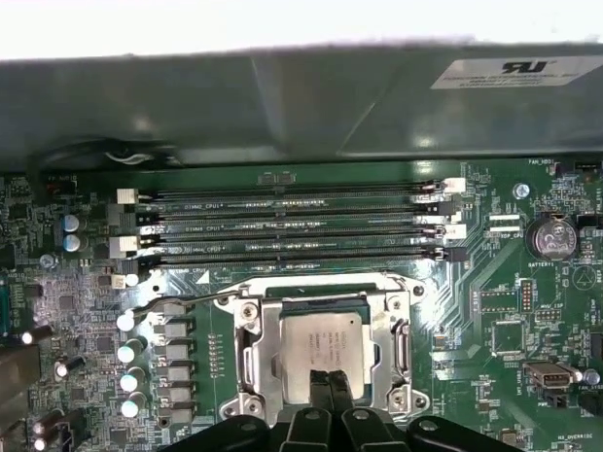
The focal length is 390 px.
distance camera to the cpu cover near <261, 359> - 6.7 inches
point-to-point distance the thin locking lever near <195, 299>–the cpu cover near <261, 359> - 1.7 inches
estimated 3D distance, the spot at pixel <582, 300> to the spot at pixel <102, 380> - 9.4 inches
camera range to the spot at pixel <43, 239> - 7.2 inches
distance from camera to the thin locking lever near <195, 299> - 7.1 inches
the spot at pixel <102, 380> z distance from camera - 7.2 inches
